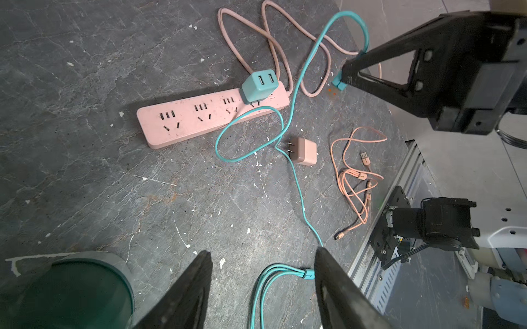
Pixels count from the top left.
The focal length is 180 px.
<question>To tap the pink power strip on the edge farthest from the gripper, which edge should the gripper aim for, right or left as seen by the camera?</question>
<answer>Left</answer>
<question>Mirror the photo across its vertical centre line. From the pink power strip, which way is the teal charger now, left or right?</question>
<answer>Left</answer>
